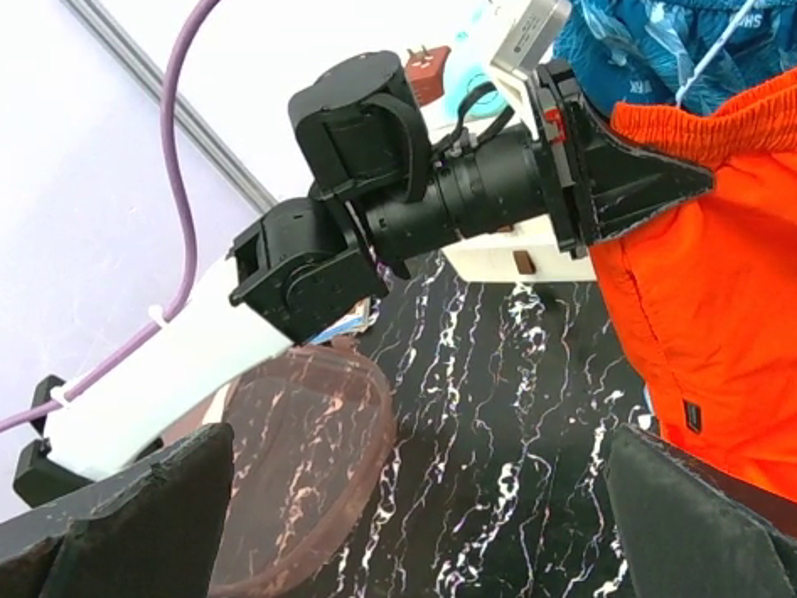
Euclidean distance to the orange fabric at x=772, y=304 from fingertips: 16.1 inches
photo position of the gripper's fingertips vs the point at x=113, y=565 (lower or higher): higher
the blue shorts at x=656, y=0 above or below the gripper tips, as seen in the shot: above
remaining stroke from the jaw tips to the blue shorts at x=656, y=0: 14.1 inches
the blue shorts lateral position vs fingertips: right by 6.0 inches
